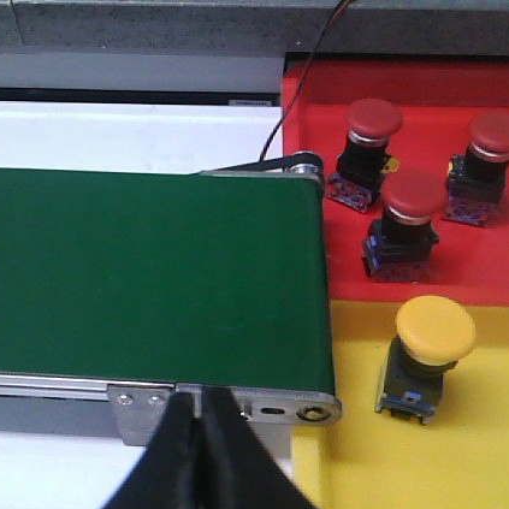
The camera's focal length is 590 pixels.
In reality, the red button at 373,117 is 1.4 in wide.
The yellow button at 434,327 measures 1.4 in across.
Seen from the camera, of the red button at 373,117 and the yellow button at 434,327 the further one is the red button.
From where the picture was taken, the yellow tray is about 12.4 in away.
